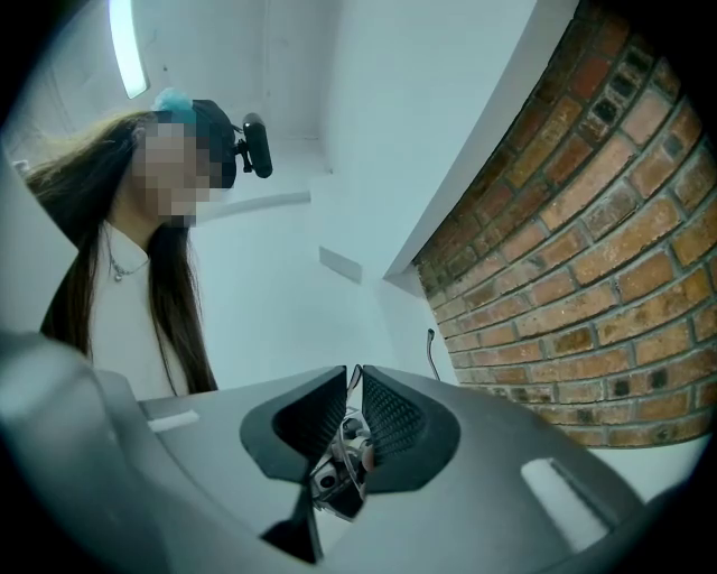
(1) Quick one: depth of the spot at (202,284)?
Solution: 64.5 cm.
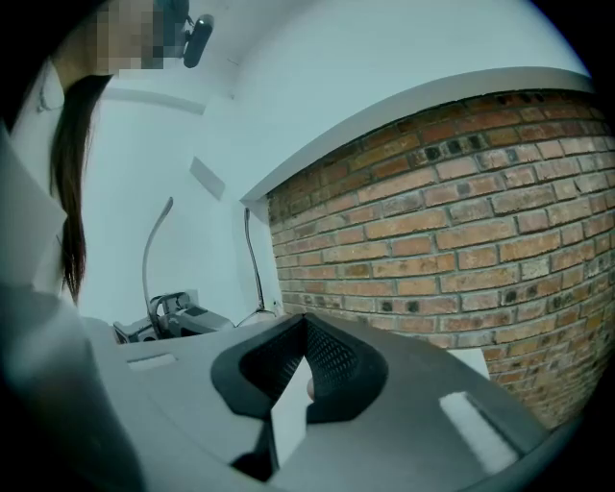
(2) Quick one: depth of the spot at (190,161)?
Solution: 56.7 cm.
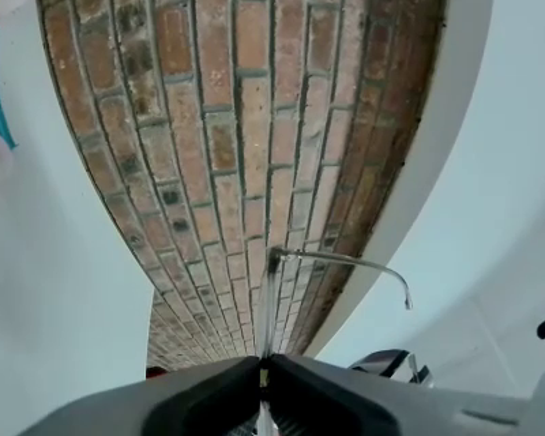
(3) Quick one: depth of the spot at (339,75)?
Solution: 34.8 cm.
